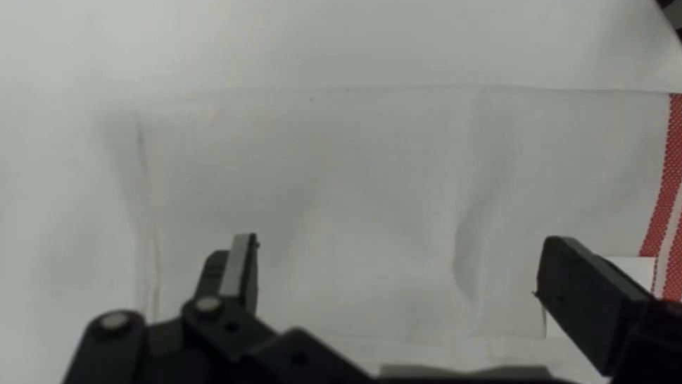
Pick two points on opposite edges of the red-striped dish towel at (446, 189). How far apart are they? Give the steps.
Real size ≈ 12.5 cm
Edges: (444, 88), (450, 339)
Apparent size = √((450 − 444)² + (339 − 88)²) = 251 px
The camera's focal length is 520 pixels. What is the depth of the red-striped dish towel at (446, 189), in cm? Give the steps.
Distance = focal length × real size / apparent size = 520 × 12.5 / 251 = 25.9 cm
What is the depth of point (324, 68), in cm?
25.4
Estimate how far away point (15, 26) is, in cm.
25.5
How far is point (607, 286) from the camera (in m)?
0.125
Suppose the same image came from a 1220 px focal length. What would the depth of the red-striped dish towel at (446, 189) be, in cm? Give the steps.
Distance = focal length × real size / apparent size = 1220 × 12.5 / 251 = 60.8 cm
